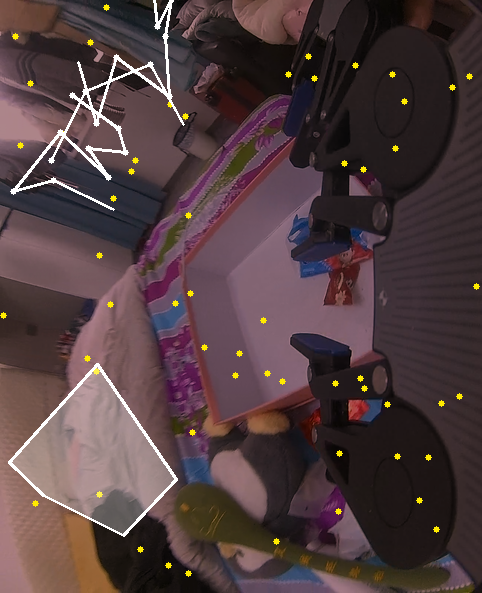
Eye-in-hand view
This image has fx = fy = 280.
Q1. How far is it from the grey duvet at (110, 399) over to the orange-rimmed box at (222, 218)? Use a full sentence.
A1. The grey duvet at (110, 399) and the orange-rimmed box at (222, 218) are 697 millimetres apart.

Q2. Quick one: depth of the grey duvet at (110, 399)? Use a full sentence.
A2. From the viewpoint of this photo, the grey duvet at (110, 399) is 801 millimetres away.

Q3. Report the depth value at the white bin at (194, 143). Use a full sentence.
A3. In camera coordinates, the white bin at (194, 143) has a depth of 1835 millimetres.

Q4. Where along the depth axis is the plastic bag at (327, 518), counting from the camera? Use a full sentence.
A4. The photo places the plastic bag at (327, 518) at a depth of 302 millimetres.

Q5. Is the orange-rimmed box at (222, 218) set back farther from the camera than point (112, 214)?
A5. No.

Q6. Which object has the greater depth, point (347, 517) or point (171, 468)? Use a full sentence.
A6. Between point (347, 517) and point (171, 468), the more distant from the lens is point (171, 468).

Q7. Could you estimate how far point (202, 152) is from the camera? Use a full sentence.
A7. Looking through the camera, point (202, 152) is about 1916 millimetres away.

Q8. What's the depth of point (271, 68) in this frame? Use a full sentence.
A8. The camera depth at point (271, 68) is 1131 millimetres.

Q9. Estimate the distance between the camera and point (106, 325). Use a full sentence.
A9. The distance between the lens and point (106, 325) is 991 millimetres.

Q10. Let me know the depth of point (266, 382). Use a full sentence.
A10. The z-distance from the camera to point (266, 382) is 462 millimetres.

